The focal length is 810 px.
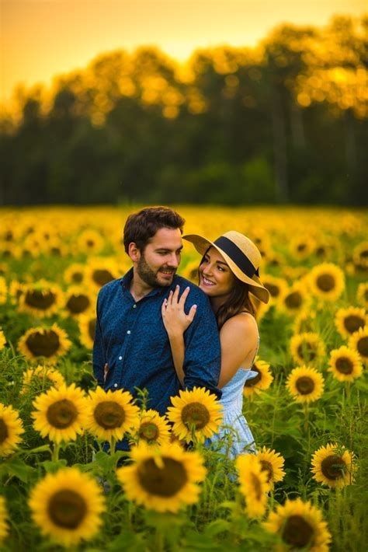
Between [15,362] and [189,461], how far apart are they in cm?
148

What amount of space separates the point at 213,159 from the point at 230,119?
290 cm

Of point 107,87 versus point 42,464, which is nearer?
point 42,464

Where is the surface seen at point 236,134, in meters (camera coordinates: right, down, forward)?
(2.88, -7.73, 44.72)

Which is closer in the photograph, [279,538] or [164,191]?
[279,538]

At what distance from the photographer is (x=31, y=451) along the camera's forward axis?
2.85m

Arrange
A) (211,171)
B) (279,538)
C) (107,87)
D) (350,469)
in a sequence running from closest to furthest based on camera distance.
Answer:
1. (279,538)
2. (350,469)
3. (211,171)
4. (107,87)

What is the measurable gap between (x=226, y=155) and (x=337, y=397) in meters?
39.5

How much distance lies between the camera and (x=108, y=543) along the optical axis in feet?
8.48

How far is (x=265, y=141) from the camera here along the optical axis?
4438 cm

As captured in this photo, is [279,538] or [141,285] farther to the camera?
[141,285]

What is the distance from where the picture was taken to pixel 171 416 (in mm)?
3150

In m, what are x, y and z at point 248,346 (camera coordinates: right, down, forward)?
(0.30, 0.32, 3.77)

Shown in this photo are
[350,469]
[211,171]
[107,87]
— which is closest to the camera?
[350,469]

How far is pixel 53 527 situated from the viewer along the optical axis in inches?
90.6

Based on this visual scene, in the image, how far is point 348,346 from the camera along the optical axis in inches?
190

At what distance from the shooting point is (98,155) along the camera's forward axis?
44.2m

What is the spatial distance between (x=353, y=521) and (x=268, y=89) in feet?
134

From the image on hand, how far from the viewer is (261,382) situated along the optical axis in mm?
4480

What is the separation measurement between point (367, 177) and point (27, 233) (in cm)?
2836

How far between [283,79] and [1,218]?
34.1 meters

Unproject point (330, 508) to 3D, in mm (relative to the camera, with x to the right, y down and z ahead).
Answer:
(584, 928, 3252)

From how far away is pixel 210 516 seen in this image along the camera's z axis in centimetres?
290
